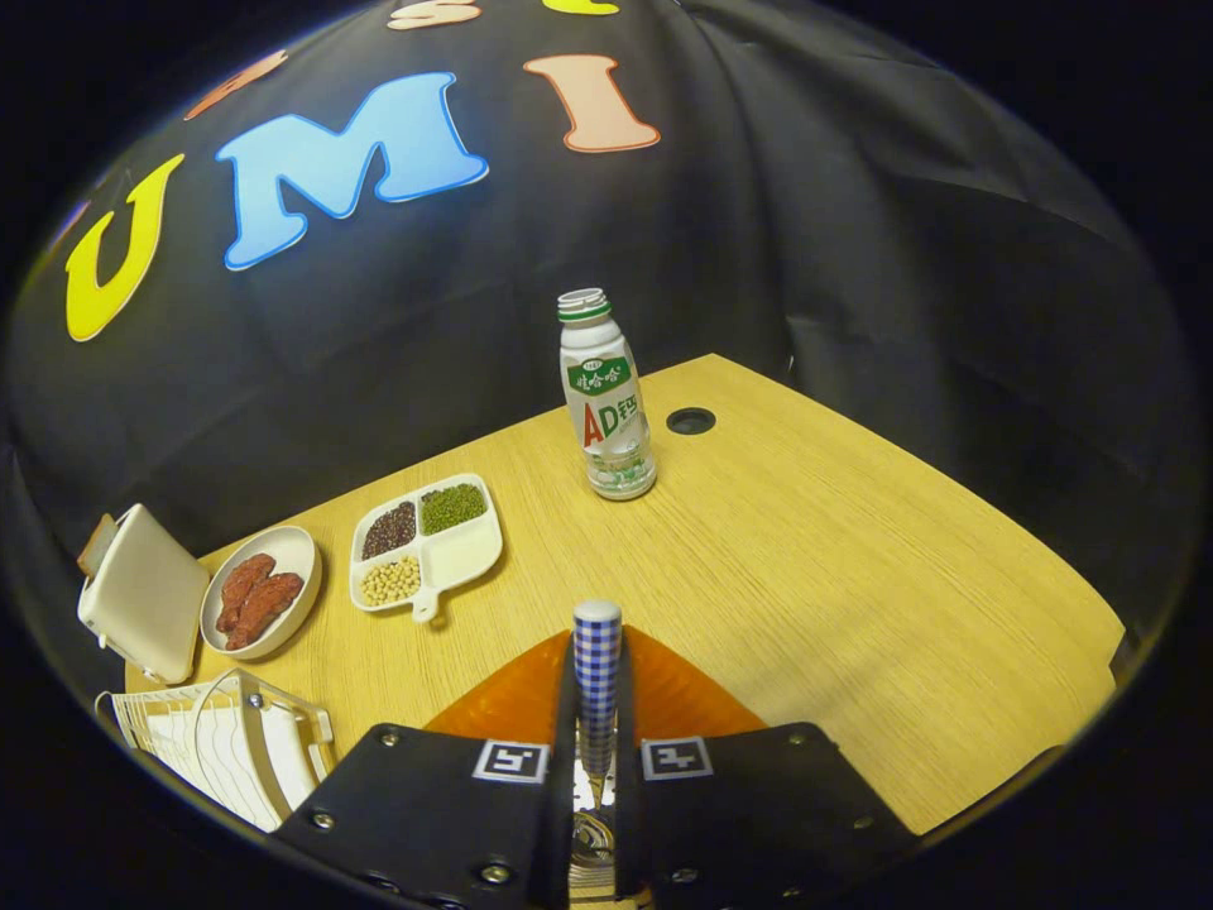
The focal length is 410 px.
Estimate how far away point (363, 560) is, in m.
0.34
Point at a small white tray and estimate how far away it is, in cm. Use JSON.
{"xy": [459, 551], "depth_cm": 32.3}
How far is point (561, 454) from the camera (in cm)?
44.2
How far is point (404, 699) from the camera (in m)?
0.22
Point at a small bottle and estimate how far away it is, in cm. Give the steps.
Pixel: (594, 351)
Edge pixels: (567, 402), (638, 386)
Size in the image = sqrt((638 - 567)**2 + (402 - 386)**2) = 73 px
Real size ~ 5.2 cm
Distance from the camera = focal length * real size / size in the image = 410 * 5.2 / 73 = 29.2 cm
